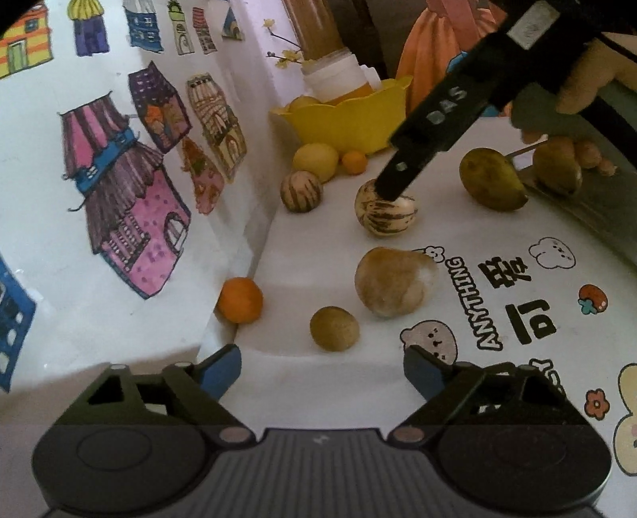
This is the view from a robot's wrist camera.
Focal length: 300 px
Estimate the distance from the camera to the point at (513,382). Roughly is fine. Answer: 3 inches
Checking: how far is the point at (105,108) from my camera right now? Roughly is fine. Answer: 4 inches
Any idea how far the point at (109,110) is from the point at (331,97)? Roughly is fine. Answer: 13 inches
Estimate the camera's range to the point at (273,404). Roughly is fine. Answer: 6 inches
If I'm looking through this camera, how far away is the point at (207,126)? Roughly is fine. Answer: 9 inches
